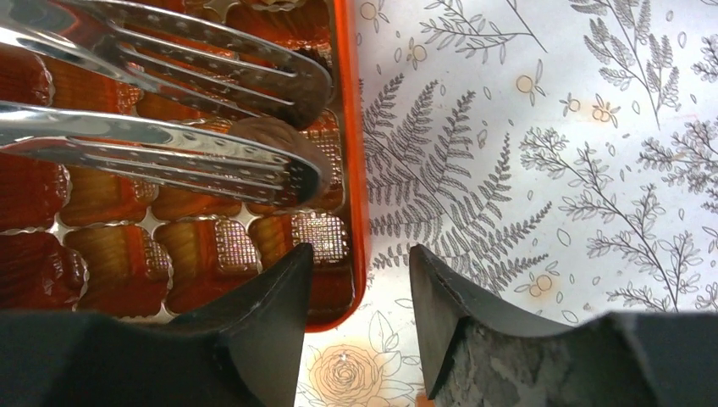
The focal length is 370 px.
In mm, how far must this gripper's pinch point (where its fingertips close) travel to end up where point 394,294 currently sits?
69

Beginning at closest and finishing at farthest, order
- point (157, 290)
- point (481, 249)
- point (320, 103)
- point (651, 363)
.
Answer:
1. point (651, 363)
2. point (320, 103)
3. point (157, 290)
4. point (481, 249)

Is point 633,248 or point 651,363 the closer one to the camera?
point 651,363

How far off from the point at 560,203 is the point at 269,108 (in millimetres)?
156

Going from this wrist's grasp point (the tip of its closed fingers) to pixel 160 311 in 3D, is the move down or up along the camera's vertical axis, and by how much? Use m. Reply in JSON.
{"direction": "down", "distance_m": 0.029}

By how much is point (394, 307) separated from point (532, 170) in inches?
4.18

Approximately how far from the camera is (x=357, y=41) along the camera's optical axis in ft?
0.623

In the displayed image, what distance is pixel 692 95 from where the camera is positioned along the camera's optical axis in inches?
7.20

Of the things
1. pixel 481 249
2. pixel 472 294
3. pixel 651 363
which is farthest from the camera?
pixel 481 249

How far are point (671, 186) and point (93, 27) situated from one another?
259 mm

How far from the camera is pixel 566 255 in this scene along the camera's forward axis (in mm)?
198

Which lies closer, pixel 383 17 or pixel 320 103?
pixel 320 103

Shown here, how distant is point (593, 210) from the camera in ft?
0.636

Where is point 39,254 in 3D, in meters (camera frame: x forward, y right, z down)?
(0.179, -0.160, 0.023)

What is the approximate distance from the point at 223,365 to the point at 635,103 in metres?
0.220

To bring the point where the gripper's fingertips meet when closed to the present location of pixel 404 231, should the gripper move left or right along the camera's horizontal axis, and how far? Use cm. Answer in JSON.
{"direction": "right", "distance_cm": 2.4}

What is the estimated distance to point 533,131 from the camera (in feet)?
0.625

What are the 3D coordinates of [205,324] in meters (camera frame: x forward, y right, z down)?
(0.070, -0.030, 0.022)

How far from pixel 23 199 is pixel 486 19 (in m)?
0.241

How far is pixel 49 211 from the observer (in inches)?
6.77

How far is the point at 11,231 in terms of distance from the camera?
0.170 meters

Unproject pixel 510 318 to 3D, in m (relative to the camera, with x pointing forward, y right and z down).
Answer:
(0.074, 0.030, 0.023)

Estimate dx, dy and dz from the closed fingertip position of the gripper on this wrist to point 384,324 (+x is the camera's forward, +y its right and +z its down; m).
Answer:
(0.062, 0.014, 0.049)

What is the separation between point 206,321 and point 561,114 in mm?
191

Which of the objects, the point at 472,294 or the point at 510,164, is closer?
the point at 472,294

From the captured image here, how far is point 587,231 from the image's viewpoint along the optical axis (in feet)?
0.642

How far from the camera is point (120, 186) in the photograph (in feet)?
0.561
